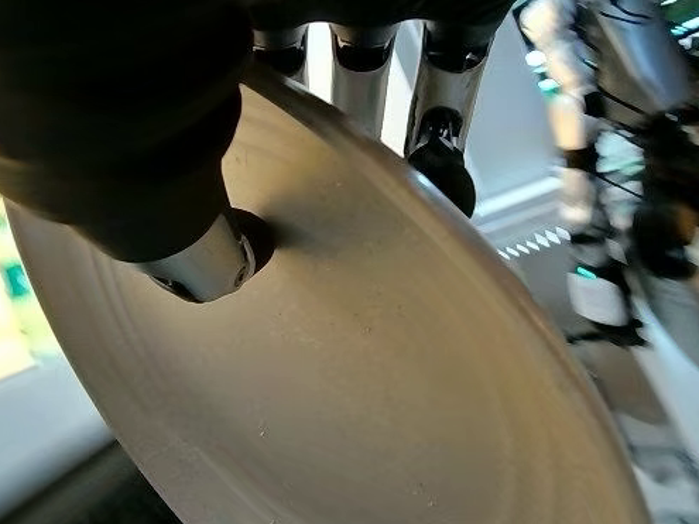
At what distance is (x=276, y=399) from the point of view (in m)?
0.179

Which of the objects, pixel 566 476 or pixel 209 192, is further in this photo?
pixel 566 476

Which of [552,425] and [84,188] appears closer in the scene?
[84,188]

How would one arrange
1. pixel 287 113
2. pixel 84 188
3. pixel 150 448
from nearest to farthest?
pixel 84 188
pixel 287 113
pixel 150 448

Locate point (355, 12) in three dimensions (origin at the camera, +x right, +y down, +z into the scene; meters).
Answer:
(0.001, -0.049, 0.088)

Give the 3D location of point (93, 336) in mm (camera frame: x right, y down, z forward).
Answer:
(-116, 34, 191)

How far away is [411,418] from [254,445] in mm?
80

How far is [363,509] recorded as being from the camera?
177 mm

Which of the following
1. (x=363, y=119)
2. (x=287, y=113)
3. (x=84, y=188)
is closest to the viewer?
(x=84, y=188)

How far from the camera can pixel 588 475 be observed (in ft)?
0.358

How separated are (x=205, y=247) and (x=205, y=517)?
16.5 cm

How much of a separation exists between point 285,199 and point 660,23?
3.295ft

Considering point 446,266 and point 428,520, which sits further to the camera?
point 428,520

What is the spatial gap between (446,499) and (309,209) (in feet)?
0.350

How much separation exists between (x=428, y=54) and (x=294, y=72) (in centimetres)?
3.7

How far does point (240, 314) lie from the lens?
0.168 m

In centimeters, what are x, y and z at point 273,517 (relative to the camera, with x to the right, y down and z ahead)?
(-3.4, 11.4, 19.8)

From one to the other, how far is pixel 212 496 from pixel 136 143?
7.57 inches

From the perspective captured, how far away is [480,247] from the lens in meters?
0.088

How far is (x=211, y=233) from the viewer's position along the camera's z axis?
0.088m

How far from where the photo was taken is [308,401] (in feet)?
0.563

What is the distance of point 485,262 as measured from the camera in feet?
0.290

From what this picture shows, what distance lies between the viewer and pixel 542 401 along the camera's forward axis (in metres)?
0.108
